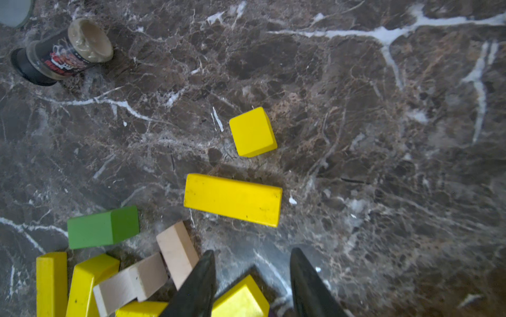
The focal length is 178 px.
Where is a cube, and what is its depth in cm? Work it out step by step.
Position in the image: (253, 132)
Opposite edges: (234, 139), (271, 127)
Apparent size = √((271 − 234)² + (139 − 127)²) = 39 px
Real size ≈ 3.2 cm
Depth = focal length × real size ÷ apparent size = 178 × 3.2 ÷ 39 = 14.6 cm
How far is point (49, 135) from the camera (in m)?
0.241
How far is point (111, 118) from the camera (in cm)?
21.6
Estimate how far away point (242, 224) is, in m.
0.170
